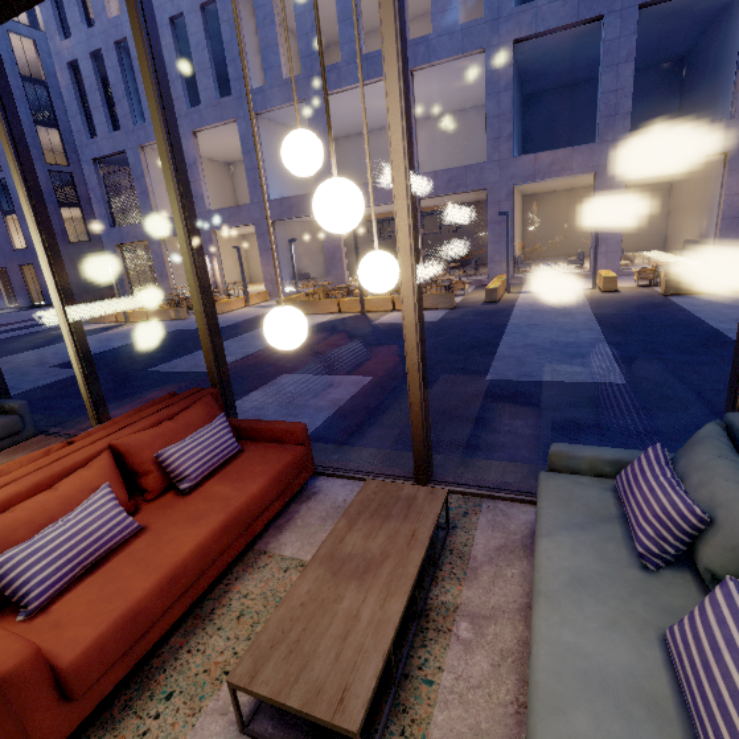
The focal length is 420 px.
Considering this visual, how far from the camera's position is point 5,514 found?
85.1 inches

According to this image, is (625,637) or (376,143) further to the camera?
(376,143)

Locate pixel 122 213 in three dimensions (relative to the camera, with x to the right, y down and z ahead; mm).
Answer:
(-23222, -14609, 39098)

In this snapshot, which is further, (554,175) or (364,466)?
(554,175)

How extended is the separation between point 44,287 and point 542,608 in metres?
45.5

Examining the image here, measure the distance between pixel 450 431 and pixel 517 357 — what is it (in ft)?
11.2

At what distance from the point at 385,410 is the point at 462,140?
23.8m

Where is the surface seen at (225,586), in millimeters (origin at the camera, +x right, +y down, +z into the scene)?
(-927, 1393, 2669)

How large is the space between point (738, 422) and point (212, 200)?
3218cm

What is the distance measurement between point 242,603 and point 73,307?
3.95 meters

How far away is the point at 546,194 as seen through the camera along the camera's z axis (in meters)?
24.3

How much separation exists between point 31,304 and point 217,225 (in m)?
26.2

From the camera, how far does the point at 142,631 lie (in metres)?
2.04

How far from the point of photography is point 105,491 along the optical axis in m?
2.45

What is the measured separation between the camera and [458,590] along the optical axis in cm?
249

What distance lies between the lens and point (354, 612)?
2011mm

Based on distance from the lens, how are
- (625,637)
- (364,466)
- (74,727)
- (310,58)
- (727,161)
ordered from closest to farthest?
(625,637) → (74,727) → (364,466) → (727,161) → (310,58)

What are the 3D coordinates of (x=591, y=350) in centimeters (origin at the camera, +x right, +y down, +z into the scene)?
(415, -34, 808)

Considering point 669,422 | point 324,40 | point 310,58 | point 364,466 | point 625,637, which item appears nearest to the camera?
point 625,637

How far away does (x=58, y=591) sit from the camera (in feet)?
6.79

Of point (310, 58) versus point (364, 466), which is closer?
point (364, 466)

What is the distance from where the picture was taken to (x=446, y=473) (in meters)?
3.71

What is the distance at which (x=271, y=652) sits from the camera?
6.05 ft
